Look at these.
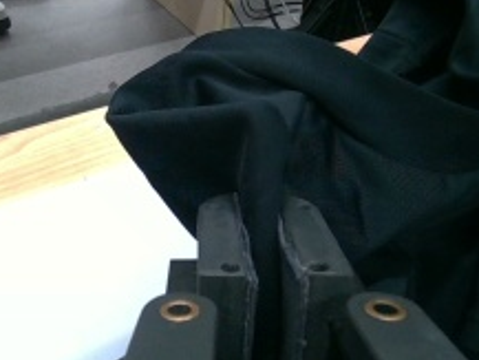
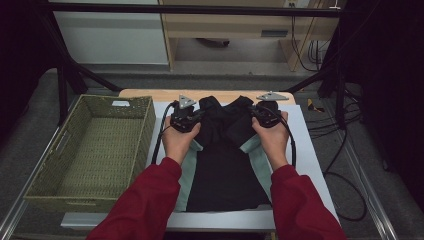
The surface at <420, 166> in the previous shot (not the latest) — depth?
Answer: 154 mm
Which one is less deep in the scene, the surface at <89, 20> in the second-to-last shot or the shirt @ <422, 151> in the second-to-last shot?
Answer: the shirt @ <422, 151> in the second-to-last shot
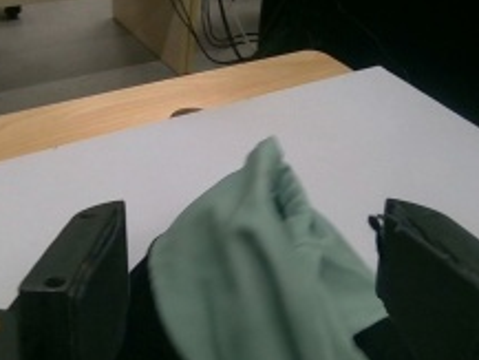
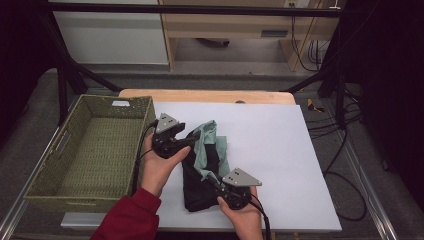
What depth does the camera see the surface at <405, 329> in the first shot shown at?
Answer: 66 mm
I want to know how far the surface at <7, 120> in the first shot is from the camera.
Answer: 1301 mm
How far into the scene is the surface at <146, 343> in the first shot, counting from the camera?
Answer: 61 mm
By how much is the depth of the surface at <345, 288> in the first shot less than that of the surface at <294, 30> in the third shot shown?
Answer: 1376 mm
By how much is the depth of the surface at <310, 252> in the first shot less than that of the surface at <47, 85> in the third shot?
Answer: 1514 mm
